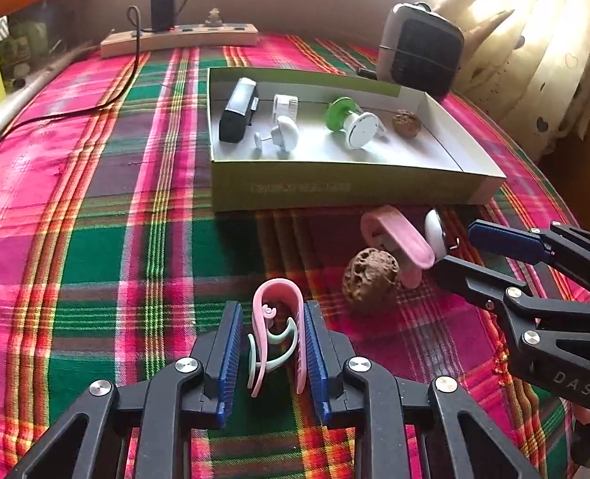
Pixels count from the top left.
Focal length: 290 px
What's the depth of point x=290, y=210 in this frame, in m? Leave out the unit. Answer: 0.172
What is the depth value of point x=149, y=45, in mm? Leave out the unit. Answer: 326
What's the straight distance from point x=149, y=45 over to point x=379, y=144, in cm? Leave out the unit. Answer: 37.4
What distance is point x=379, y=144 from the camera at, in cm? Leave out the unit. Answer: 24.1
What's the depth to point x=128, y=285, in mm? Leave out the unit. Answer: 124
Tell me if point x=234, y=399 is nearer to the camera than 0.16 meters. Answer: Yes
